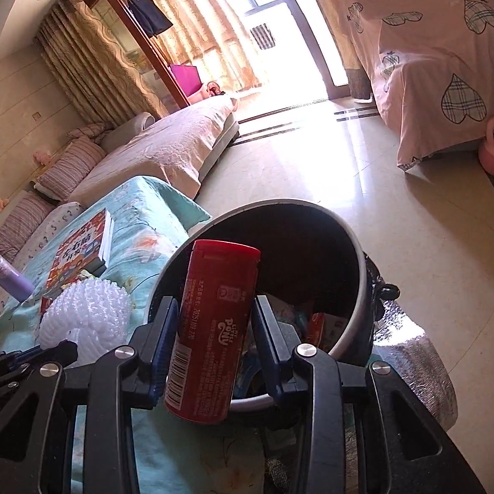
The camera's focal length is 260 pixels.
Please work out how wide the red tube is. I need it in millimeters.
29
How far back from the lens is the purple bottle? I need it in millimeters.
463
